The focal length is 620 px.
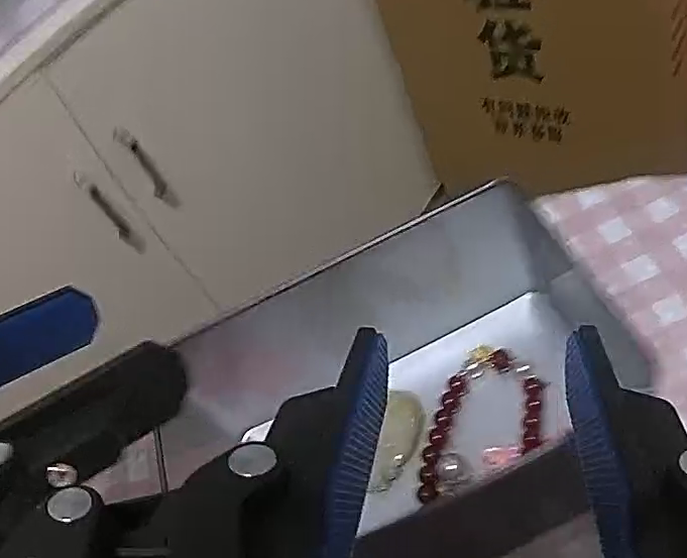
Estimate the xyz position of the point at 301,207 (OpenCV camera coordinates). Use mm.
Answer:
(-65, -107, 947)

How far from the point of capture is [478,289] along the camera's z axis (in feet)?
0.787

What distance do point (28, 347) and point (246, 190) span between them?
0.700m

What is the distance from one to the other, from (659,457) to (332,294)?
0.496 ft

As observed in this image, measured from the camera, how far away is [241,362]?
23.1 cm

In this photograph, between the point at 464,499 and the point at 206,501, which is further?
the point at 464,499

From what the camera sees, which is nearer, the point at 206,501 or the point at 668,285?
the point at 206,501

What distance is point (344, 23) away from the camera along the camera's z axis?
2.923 feet

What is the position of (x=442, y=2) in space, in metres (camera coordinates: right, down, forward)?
(0.133, -0.397, 0.830)

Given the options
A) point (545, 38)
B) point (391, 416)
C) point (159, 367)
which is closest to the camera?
point (159, 367)

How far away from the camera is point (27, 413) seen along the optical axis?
113 millimetres

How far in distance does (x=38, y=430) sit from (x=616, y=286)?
21.4 cm

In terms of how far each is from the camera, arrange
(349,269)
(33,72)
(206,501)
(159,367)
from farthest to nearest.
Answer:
(33,72), (349,269), (159,367), (206,501)

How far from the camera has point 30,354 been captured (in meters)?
0.170

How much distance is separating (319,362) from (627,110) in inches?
28.89

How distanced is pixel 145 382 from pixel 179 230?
68.1 centimetres

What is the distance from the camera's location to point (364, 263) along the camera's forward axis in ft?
0.700

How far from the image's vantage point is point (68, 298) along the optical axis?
0.176 m

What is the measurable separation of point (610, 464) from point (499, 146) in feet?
3.233

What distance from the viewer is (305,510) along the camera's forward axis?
80 mm

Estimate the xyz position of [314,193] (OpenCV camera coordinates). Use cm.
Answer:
(-4.6, -13.1, 96.3)

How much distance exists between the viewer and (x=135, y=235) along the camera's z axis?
73.6 centimetres
